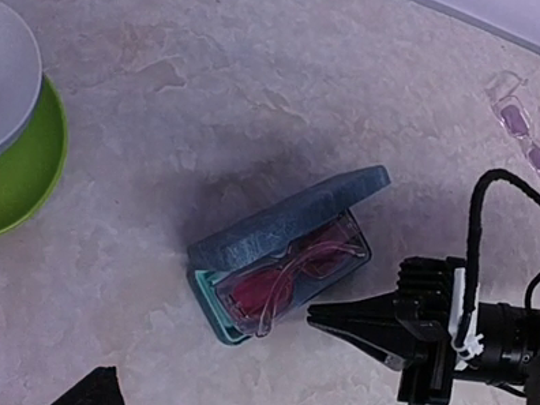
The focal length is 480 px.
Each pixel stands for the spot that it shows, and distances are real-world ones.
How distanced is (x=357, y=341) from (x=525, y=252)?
1.233 feet

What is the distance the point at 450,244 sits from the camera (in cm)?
50.7

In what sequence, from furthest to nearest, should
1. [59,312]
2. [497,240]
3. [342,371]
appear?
[497,240], [342,371], [59,312]

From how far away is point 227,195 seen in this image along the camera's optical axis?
0.398m

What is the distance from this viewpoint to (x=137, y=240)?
35.1 cm

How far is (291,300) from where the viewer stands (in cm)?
38.1

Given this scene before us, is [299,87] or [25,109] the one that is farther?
[299,87]

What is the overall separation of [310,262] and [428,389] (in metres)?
0.148

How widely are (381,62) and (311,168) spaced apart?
18.8 centimetres

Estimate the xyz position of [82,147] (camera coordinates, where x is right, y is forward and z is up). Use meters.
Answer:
(-0.144, 0.350, 0.039)

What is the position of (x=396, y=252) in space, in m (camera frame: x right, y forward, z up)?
(0.124, 0.466, -0.051)

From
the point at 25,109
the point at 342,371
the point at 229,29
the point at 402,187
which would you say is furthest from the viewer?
the point at 402,187

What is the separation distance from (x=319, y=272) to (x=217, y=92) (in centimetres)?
18.1

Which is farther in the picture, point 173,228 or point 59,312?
point 173,228

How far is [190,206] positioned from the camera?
380mm

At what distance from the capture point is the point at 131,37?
0.394m

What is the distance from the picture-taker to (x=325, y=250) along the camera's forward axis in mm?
393

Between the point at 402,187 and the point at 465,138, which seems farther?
the point at 465,138

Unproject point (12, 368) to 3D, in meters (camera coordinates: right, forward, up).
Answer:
(-0.174, 0.282, -0.114)

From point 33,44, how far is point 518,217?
0.592 m

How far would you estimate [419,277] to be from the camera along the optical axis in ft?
0.769

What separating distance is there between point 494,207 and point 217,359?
40.4 cm

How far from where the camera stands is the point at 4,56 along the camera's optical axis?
0.291 meters
